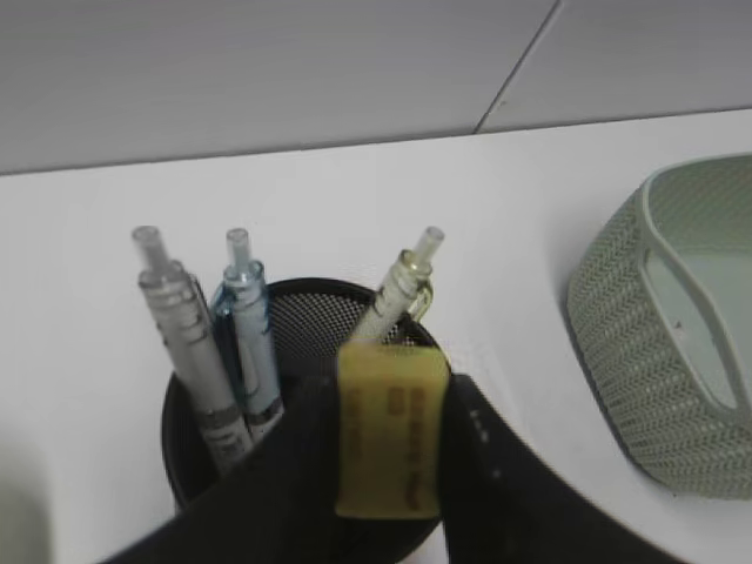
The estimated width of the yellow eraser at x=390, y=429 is 1.8 centimetres.
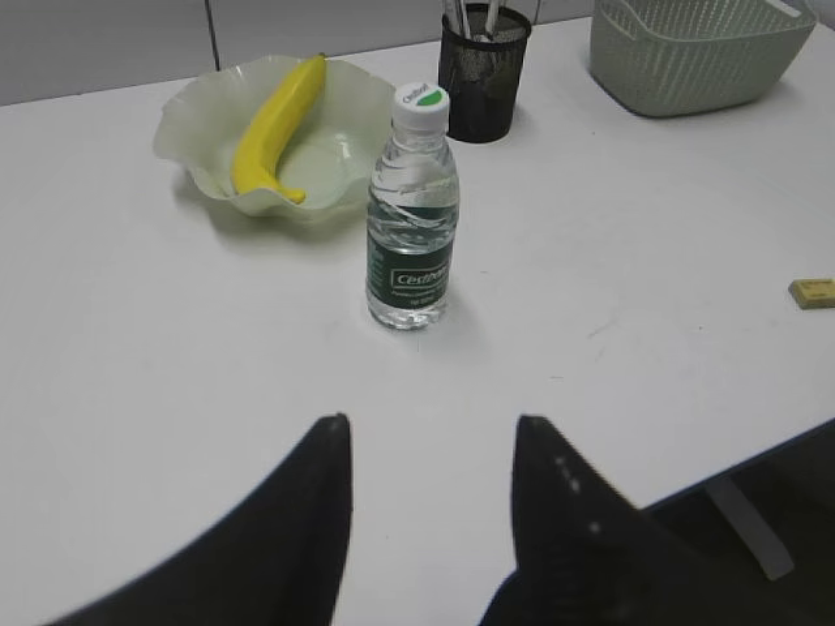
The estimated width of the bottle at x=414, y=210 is 5.5 centimetres.
